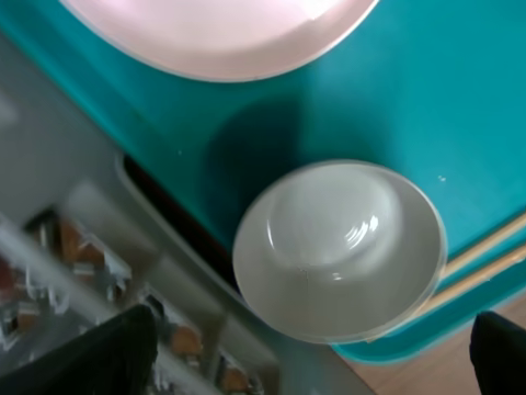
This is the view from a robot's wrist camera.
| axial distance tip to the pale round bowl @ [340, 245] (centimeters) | 14 |
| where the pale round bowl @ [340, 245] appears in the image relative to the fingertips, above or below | above |
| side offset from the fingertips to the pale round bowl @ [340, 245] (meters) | 0.02 right |
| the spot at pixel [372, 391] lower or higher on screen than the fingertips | lower |
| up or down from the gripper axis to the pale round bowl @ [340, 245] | down |
